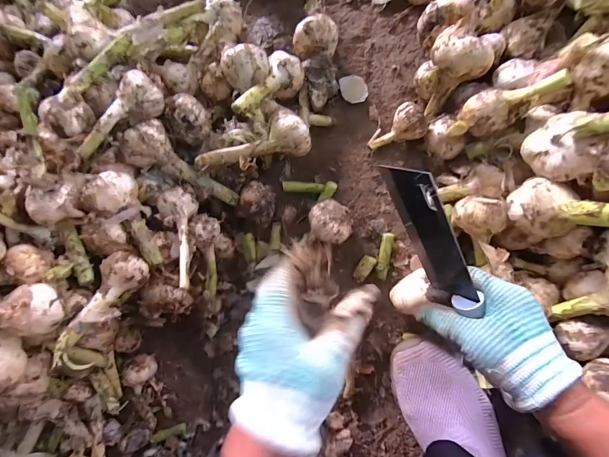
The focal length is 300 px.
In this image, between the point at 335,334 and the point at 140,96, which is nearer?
the point at 335,334

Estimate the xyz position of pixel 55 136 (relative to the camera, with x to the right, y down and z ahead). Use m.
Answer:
(-0.261, -0.096, 0.318)

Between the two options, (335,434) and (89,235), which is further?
(335,434)

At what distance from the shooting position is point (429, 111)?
0.385 meters

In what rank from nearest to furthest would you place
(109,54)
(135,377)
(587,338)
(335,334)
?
(335,334)
(587,338)
(109,54)
(135,377)

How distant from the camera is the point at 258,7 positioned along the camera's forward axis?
43.8 centimetres

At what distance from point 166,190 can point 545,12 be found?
47.8 cm

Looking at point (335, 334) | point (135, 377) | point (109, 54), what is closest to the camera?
point (335, 334)

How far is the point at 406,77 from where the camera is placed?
0.409 m

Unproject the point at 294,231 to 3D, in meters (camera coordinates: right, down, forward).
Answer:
(-0.014, 0.004, 0.418)

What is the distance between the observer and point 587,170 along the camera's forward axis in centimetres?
26.9

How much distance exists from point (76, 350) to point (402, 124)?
0.459 m

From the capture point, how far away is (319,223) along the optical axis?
35.4 centimetres

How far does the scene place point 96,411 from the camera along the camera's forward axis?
40.1 centimetres

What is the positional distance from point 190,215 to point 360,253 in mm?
219

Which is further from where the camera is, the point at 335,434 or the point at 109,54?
the point at 335,434

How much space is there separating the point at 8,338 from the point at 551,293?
21.62 inches

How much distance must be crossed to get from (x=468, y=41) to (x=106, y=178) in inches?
15.76

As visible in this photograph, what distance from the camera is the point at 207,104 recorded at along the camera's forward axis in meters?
0.414

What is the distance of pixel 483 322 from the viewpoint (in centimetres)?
23.7

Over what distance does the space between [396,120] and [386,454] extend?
425 mm

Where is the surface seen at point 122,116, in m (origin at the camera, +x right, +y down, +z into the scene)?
(-0.194, -0.120, 0.324)

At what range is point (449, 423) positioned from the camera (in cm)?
32.7
